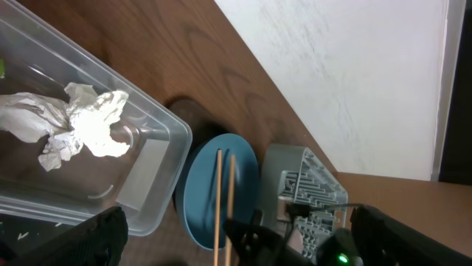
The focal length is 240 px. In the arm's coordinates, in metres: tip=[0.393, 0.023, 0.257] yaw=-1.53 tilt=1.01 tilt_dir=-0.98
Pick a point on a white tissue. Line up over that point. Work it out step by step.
White tissue: pixel (37, 115)
Where the gripper would land: (39, 164)
Error right in the picture ~ -0.010 m
Error up in the picture ~ 0.049 m
Picture right, in the arm's axes = (cos(yaw), sin(yaw)) = (cos(-1.53), sin(-1.53)) = (0.041, -0.999)
Picture up, in the arm's axes = (-sin(yaw), cos(yaw)) = (0.999, 0.041)
Move = error right * picture right + error up * picture up = -0.010 * (0.041, -0.999) + 0.049 * (0.999, 0.041) = (0.049, 0.012) m
Target = tip + move = (0.393, 0.023) + (0.049, 0.012) = (0.442, 0.035) m
Length of the move = sqrt(0.049**2 + 0.012**2) = 0.050 m
Lined up before the move (within 0.02 m)? 0.050 >= 0.02, so no
